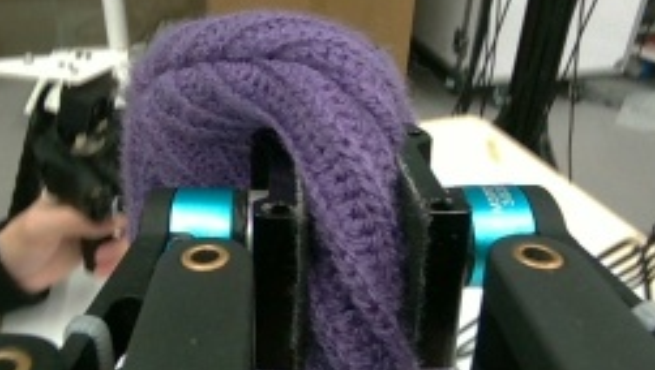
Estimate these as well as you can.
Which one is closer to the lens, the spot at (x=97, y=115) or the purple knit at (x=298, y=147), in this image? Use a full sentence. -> Looking at the spot at (x=97, y=115) and the purple knit at (x=298, y=147), the camera sits closer to the purple knit at (x=298, y=147).
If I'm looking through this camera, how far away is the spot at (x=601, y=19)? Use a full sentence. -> The spot at (x=601, y=19) sits 230.4 cm from the camera.
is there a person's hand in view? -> Yes, a hand is visible at the left side.
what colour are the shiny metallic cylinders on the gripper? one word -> Teal
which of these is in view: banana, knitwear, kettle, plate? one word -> Knitwear
